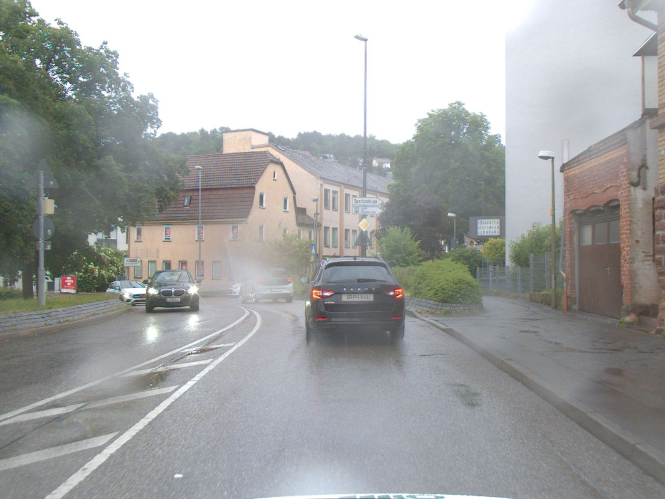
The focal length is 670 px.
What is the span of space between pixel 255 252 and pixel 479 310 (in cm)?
4182

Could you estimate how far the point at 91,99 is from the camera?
29.3 m

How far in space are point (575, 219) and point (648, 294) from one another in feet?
13.2

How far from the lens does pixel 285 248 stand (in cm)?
5839

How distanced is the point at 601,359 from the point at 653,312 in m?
4.77

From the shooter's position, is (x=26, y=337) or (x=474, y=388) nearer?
(x=474, y=388)

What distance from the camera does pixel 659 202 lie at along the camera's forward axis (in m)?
11.7

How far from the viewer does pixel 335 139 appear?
28697mm

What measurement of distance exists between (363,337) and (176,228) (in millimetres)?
51571

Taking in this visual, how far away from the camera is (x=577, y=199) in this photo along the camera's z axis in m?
16.2

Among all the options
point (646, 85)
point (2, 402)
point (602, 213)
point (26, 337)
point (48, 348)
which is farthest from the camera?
point (602, 213)

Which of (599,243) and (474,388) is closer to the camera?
(474,388)

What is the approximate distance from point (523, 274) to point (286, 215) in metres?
40.8

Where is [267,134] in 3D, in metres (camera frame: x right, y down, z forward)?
(-7.16, -12.10, 74.67)

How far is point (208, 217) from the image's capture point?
5828cm

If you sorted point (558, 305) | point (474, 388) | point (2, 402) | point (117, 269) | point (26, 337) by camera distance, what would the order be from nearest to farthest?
point (2, 402)
point (474, 388)
point (26, 337)
point (558, 305)
point (117, 269)

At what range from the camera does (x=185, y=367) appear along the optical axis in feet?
30.4

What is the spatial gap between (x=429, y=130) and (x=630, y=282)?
49540 mm

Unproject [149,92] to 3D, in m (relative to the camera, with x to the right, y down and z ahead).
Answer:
(-9.07, -7.43, 33.66)

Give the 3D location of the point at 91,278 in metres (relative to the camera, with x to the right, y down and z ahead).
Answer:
(-24.67, 2.87, 69.72)

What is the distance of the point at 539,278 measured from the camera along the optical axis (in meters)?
20.8

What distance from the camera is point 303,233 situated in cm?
6487

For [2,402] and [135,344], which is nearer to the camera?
[2,402]
